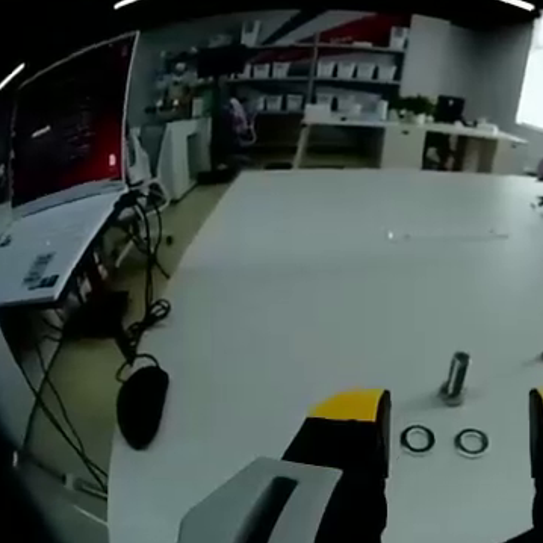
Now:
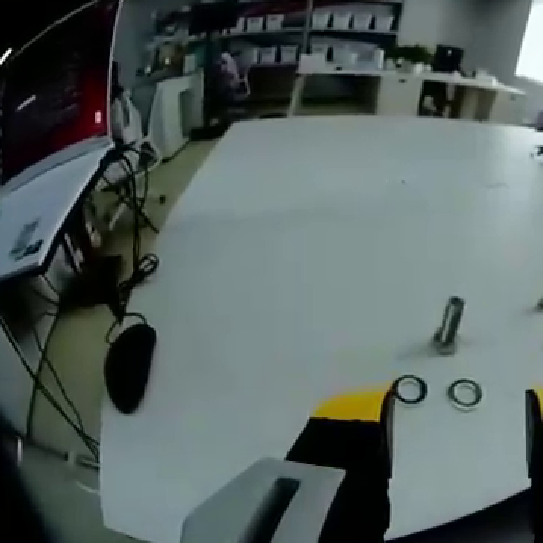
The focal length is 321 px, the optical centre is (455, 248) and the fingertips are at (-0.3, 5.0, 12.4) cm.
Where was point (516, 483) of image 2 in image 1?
[522, 525]
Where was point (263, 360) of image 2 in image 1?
[274, 407]
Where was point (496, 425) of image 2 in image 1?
[502, 470]
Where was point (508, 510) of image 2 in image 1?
out of view
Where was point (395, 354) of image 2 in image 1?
[403, 404]
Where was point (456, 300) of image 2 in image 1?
[461, 355]
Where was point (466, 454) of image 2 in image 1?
[472, 498]
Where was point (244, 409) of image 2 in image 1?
[255, 451]
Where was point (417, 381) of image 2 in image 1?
[424, 431]
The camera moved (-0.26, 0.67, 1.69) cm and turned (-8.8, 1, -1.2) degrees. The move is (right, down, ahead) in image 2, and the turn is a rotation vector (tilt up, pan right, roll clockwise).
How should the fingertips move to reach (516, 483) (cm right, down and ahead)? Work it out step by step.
In image 1: (522, 525)
Lens distortion: too large to triangulate
Estimated depth ≈ 22.6 cm
Right of the camera ≈ 5.4 cm
Down from the camera ≈ 20.9 cm
Offset = (right, down, depth) − fingertips = (5.4, 20.9, 22.6) − (-0.3, 5.0, 12.4) = (5.7, 15.9, 10.2) cm
Would closing now pinch that exact spot? no
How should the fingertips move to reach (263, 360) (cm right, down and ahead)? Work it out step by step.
In image 1: (274, 407)
Lens distortion: too large to triangulate
Estimated depth ≈ 27.6 cm
Right of the camera ≈ -20.0 cm
Down from the camera ≈ 11.7 cm
Offset = (right, down, depth) − fingertips = (-20.0, 11.7, 27.6) − (-0.3, 5.0, 12.4) = (-19.7, 6.7, 15.2) cm
Would closing now pinch that exact spot? no
